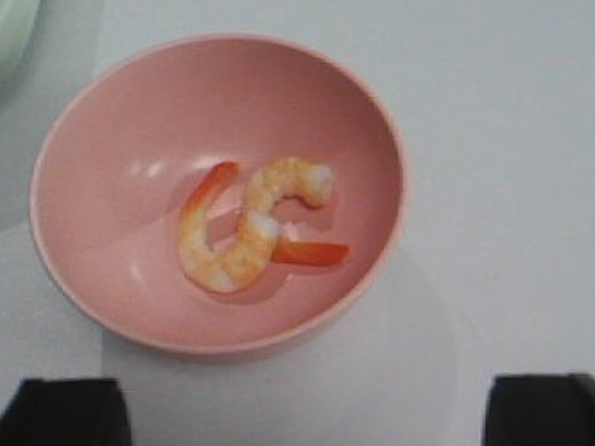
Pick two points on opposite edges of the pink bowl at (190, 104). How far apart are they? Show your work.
Actual span ≈ 13.1 cm
Edge pixels: (31, 196), (404, 196)
Apparent span = 404 − 31 = 373 px
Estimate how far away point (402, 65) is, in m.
0.417
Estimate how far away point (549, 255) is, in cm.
36.2
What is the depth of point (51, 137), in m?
0.324
